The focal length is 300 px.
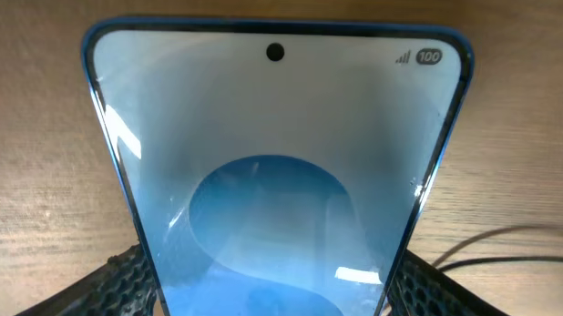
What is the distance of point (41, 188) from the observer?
0.17m

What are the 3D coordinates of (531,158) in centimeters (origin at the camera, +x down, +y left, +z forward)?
(0.0, -16.4, 19.3)

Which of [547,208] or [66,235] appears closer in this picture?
[66,235]

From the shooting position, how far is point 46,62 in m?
0.14

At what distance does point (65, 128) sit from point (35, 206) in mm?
56

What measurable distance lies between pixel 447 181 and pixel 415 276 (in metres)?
0.14

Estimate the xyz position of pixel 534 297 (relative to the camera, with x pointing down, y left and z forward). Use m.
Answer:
(0.123, -0.222, 0.259)

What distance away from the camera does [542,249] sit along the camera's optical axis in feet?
0.76

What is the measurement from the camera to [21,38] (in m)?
0.13

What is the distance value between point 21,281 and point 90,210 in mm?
79

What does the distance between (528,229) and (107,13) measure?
30.5cm

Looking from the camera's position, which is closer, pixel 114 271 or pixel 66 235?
pixel 114 271

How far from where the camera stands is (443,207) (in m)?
0.20

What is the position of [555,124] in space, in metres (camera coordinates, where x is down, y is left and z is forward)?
(-0.021, -0.171, 0.184)

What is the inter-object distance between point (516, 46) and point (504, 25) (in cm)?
1.6

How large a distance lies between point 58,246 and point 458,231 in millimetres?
272

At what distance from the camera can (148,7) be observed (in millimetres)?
134

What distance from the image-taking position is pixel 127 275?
80 millimetres

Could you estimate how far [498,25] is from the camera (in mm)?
154

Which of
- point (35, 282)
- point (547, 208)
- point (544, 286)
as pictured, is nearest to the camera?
point (35, 282)

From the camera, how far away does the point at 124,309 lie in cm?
8.0

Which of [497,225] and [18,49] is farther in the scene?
[497,225]

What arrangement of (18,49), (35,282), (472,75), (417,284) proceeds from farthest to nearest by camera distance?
(35,282) → (472,75) → (18,49) → (417,284)
